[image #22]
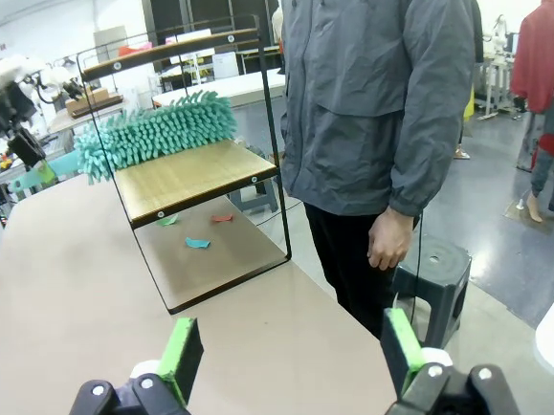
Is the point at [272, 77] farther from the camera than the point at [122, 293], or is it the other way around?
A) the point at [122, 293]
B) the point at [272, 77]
B) the point at [272, 77]
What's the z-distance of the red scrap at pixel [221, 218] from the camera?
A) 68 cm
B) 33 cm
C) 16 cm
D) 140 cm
A) 68 cm
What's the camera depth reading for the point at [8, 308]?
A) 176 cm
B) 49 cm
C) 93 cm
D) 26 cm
B) 49 cm
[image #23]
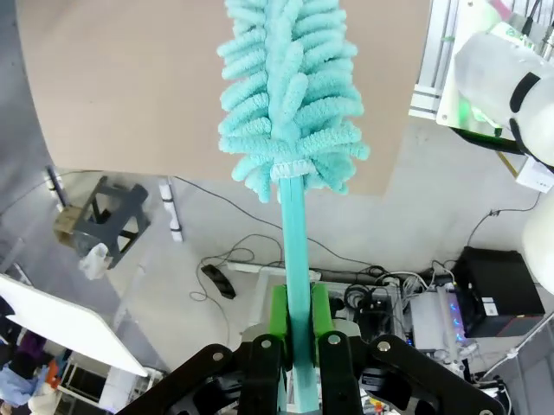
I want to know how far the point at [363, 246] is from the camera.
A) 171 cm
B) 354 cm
A) 171 cm
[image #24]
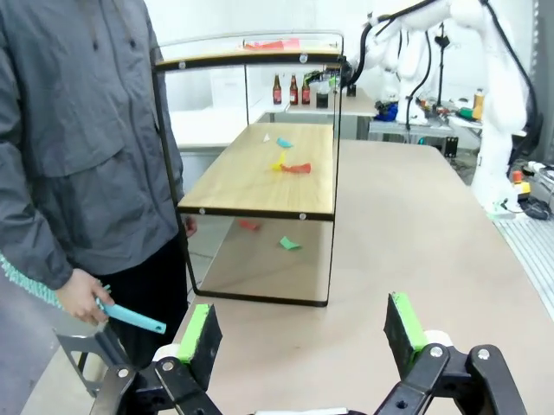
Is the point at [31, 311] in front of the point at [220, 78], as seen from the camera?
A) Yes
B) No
A) Yes
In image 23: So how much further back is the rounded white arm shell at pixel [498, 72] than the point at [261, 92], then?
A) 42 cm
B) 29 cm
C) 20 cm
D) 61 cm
C) 20 cm
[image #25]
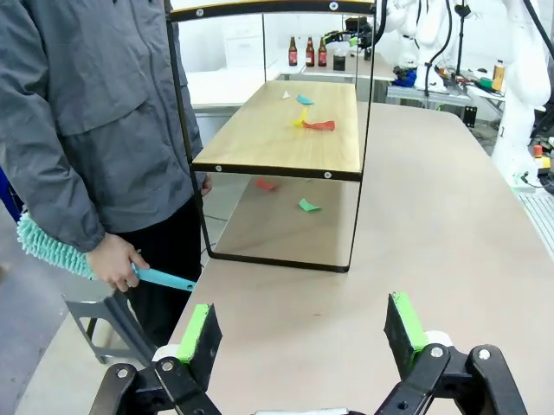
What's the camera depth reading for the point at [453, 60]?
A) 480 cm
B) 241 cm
B) 241 cm
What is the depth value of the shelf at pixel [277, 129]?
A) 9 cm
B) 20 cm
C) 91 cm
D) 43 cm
D) 43 cm
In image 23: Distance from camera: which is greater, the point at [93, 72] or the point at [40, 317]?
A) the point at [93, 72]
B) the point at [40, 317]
B) the point at [40, 317]
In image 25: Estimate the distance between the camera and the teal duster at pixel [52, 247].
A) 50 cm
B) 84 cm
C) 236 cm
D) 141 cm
A) 50 cm
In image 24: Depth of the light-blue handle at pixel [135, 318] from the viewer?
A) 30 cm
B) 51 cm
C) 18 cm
B) 51 cm
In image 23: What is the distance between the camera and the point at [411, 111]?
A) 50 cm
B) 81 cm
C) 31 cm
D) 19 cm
A) 50 cm
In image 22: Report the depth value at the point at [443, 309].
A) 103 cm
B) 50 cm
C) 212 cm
A) 103 cm
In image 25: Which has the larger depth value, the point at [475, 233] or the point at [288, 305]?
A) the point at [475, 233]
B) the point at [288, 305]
A) the point at [475, 233]
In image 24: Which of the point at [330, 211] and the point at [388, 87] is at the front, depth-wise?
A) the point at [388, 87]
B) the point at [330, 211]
B) the point at [330, 211]
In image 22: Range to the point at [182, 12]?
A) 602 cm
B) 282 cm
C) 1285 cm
A) 602 cm
